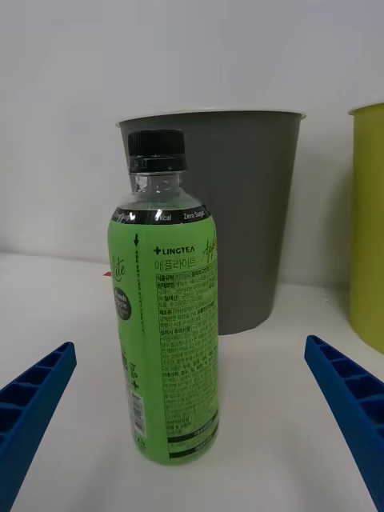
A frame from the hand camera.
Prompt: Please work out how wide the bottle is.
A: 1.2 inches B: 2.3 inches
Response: B

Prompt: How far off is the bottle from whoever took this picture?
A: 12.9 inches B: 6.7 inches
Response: B

